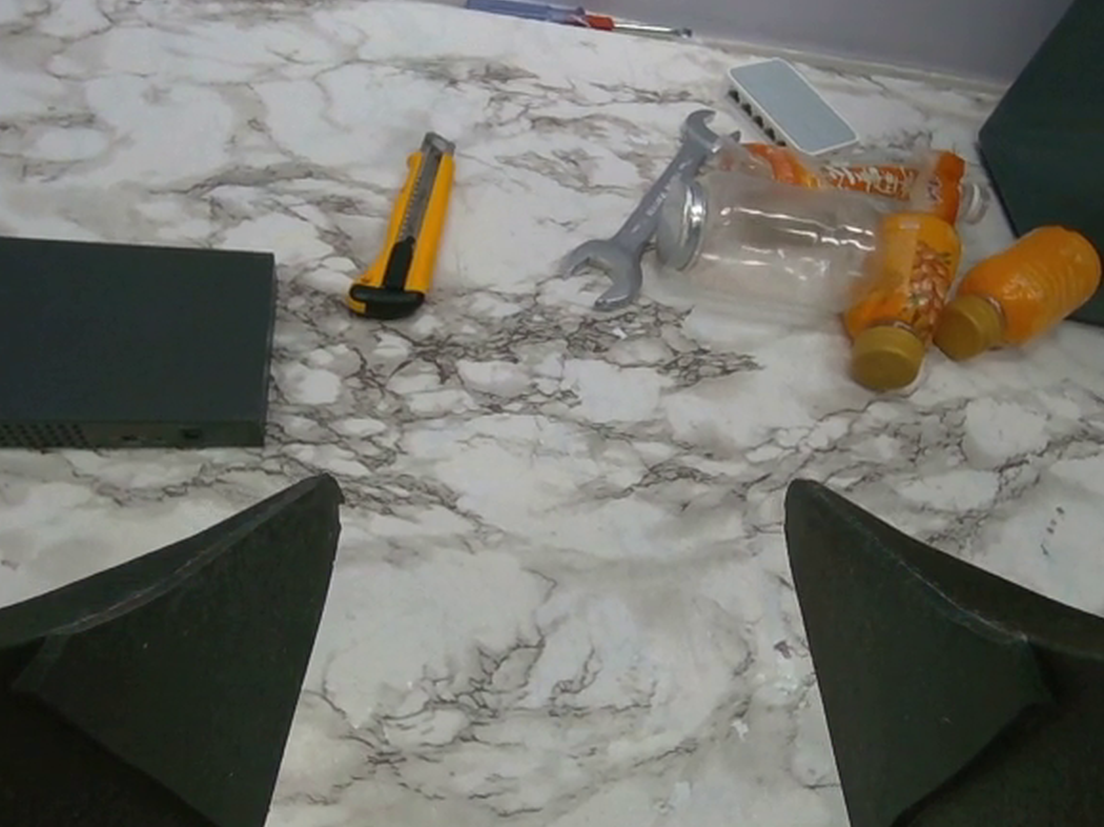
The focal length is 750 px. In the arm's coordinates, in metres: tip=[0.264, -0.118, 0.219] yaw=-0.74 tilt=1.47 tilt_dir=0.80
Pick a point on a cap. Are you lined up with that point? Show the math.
Cap: at (967, 326)
Where the gripper would land, going straight down: (451, 708)
Error right in the image ~ 0.303 m
Error up in the image ~ 0.241 m
Image right, in the arm's axes = (cos(yaw), sin(yaw)) = (cos(-0.74), sin(-0.74)) = (0.738, -0.674)
Image up, in the arm's axes = (-sin(yaw), cos(yaw)) = (0.674, 0.738)
Move = error right * image right + error up * image up = 0.303 * (0.738, -0.674) + 0.241 * (0.674, 0.738) = (0.386, -0.026) m
New position = tip + move = (0.264, -0.118) + (0.386, -0.026) = (0.650, -0.144) m
Distance to move = sqrt(0.386**2 + (-0.026)**2) = 0.387 m
Lined up (within 0.02 m)? 0.387 >= 0.02, so no
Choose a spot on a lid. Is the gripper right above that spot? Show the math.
Lid: at (887, 353)
Where the gripper would land, going straight down: (451, 708)
Error right in the image ~ 0.231 m
Error up in the image ~ 0.203 m
Image right, in the arm's axes = (cos(yaw), sin(yaw)) = (cos(-0.74), sin(-0.74)) = (0.738, -0.674)
Image up, in the arm's axes = (-sin(yaw), cos(yaw)) = (0.674, 0.738)
Move = error right * image right + error up * image up = 0.231 * (0.738, -0.674) + 0.203 * (0.674, 0.738) = (0.307, -0.006) m
New position = tip + move = (0.264, -0.118) + (0.307, -0.006) = (0.571, -0.124) m
Distance to move = sqrt(0.307**2 + (-0.006)**2) = 0.307 m
Lined up (within 0.02 m)? 0.307 >= 0.02, so no
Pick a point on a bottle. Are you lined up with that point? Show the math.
Bottle: at (1019, 292)
Where the gripper would land, going straight down: (451, 708)
Error right in the image ~ 0.332 m
Error up in the image ~ 0.260 m
Image right, in the arm's axes = (cos(yaw), sin(yaw)) = (cos(-0.74), sin(-0.74)) = (0.738, -0.674)
Image up, in the arm's axes = (-sin(yaw), cos(yaw)) = (0.674, 0.738)
Move = error right * image right + error up * image up = 0.332 * (0.738, -0.674) + 0.260 * (0.674, 0.738) = (0.420, -0.032) m
New position = tip + move = (0.264, -0.118) + (0.420, -0.032) = (0.684, -0.150) m
Distance to move = sqrt(0.420**2 + (-0.032)**2) = 0.421 m
Lined up (within 0.02 m)? 0.421 >= 0.02, so no
